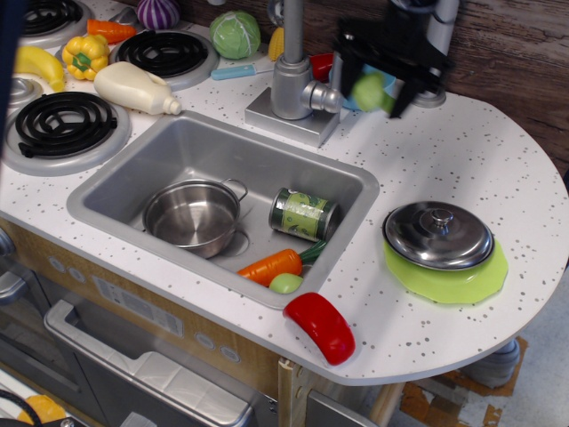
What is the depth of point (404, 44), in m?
0.421
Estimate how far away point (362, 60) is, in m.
0.452
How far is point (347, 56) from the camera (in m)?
0.452
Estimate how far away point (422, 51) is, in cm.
43.6
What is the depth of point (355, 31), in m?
0.438
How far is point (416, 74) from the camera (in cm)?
44.1
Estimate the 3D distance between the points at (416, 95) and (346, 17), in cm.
8.7
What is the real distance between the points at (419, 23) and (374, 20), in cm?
5.5
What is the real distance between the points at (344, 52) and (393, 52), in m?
0.049
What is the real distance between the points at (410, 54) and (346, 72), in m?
0.058
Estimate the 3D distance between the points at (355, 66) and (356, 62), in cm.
0.4
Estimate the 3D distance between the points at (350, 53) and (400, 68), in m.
0.043
